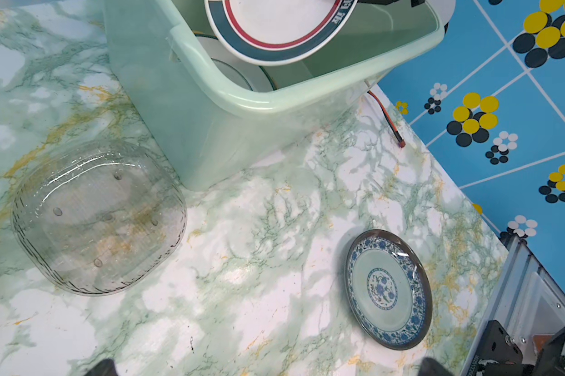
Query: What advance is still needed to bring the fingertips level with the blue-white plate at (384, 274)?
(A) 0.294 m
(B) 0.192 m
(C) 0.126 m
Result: (A)
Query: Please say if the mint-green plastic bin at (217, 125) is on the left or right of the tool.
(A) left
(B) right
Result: (A)
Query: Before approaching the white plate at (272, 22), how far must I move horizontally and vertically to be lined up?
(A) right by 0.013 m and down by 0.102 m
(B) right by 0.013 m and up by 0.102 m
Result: (B)
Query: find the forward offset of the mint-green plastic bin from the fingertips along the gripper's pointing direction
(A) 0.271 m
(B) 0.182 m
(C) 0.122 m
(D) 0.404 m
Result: (B)
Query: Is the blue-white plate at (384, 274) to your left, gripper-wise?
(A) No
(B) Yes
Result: (A)
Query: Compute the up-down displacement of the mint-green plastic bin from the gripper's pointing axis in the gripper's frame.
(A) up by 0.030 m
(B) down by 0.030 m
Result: (A)
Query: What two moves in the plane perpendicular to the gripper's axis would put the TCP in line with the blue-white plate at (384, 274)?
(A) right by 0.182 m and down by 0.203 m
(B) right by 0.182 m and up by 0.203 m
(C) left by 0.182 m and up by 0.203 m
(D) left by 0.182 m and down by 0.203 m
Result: (A)
